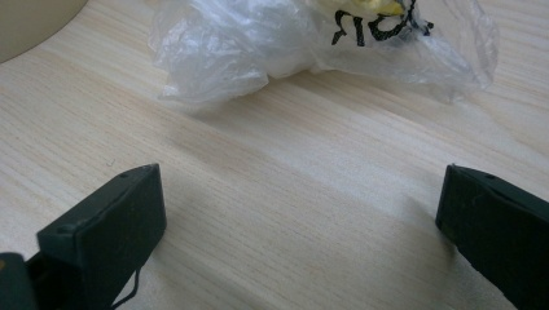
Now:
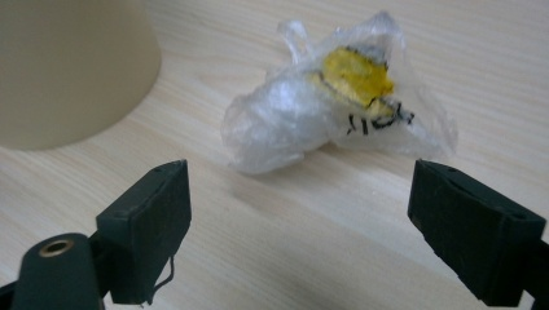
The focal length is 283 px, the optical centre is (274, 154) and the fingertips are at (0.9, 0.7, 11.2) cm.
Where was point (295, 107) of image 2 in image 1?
out of view
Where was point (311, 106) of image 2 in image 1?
out of view
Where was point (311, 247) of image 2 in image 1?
[278, 214]
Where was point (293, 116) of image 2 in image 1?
[245, 6]
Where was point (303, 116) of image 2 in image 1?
[262, 7]
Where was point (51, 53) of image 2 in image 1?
out of view
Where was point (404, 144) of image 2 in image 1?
[418, 68]
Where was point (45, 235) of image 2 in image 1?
out of view
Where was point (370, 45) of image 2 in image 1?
out of view
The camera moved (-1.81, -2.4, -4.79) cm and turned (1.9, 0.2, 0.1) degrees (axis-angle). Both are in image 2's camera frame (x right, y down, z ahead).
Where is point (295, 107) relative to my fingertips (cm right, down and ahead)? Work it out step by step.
In image 1: out of view, so can't triangulate
Depth by eye ≈ 13.6 cm
Right of the camera = (x - centre x) · depth / focal length = (295 - 274) · 13.6 / 283 = 1.0 cm
Down from the camera = (y - centre y) · depth / focal length = (107 - 154) · 13.6 / 283 = -2.3 cm
Offset = (right, down, depth) - fingertips = (1.0, -2.3, 13.6) - (0.9, 0.7, 11.2) = (0.1, -3.0, 2.4) cm
Between the fingers? no
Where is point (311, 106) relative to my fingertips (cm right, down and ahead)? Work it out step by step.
In image 1: out of view, so can't triangulate
Depth by eye ≈ 13.6 cm
Right of the camera = (x - centre x) · depth / focal length = (311 - 274) · 13.6 / 283 = 1.8 cm
Down from the camera = (y - centre y) · depth / focal length = (106 - 154) · 13.6 / 283 = -2.3 cm
Offset = (right, down, depth) - fingertips = (1.8, -2.3, 13.6) - (0.9, 0.7, 11.2) = (0.9, -3.0, 2.4) cm
Between the fingers? no
